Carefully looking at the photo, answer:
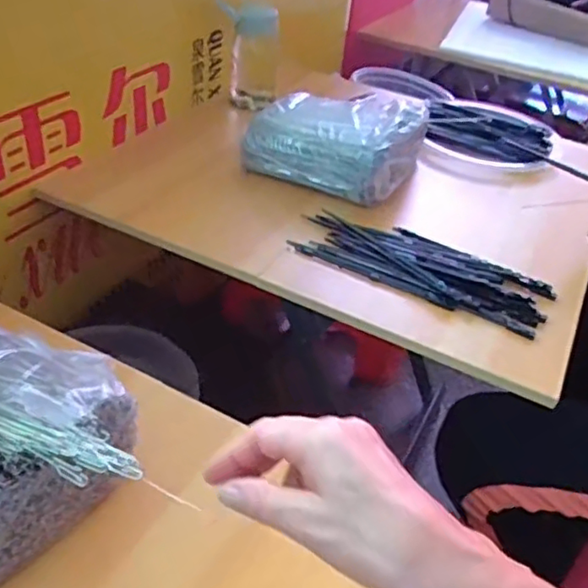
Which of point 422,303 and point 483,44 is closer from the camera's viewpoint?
point 422,303

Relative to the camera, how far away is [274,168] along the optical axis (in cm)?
74.7

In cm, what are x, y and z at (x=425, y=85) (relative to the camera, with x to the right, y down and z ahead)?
(24.0, -38.0, 114.6)

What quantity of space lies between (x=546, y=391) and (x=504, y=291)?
117 mm

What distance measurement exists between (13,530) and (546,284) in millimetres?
528

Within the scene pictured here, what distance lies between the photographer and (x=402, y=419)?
1.18 m

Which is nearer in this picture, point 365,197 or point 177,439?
point 177,439

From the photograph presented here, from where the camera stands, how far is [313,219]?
2.306ft

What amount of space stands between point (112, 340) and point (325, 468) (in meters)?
0.54

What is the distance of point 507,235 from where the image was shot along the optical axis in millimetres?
745

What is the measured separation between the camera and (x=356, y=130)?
2.413ft

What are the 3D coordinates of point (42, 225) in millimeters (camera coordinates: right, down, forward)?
(-299, -81, 747)

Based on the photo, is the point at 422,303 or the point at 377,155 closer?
the point at 422,303

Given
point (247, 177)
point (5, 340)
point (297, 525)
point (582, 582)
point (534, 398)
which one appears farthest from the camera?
point (247, 177)

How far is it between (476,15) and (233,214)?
1.14 m

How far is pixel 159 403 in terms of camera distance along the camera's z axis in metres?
0.47

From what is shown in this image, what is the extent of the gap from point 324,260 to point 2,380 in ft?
1.14

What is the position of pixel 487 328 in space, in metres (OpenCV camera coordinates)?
(0.185, 0.033, 0.600)

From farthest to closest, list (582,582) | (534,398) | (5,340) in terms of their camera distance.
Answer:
(582,582) > (534,398) > (5,340)

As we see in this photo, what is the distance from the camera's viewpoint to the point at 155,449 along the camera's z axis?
1.411 ft

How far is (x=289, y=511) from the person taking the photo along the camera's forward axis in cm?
29.5

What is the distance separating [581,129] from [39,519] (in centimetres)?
196.0

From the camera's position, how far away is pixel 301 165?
734mm
